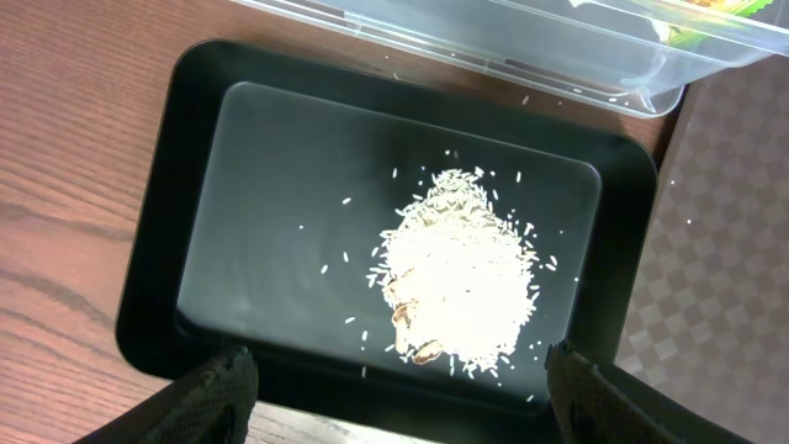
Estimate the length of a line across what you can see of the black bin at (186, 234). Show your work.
Real span ~ 27.1 cm
Edge pixels: (144, 198), (625, 309)
Span in the image = sqrt((625 - 144)**2 + (309 - 198)**2) = 494 px
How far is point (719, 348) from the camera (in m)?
0.257
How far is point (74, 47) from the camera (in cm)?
25.5
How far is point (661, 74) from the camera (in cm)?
22.0
